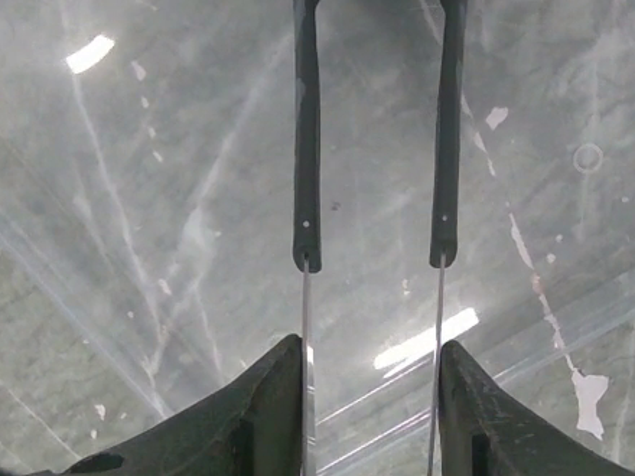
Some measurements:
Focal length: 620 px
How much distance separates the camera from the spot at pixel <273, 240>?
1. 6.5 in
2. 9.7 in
2
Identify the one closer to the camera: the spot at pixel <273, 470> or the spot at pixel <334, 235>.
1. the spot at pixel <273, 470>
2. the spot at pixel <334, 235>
1
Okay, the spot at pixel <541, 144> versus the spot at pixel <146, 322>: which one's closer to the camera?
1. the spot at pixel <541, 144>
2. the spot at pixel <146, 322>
1
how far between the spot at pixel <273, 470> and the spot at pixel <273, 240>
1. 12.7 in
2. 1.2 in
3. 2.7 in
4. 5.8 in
4
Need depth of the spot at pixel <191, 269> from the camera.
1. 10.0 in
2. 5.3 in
1
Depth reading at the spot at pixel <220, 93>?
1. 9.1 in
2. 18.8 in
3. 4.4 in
1
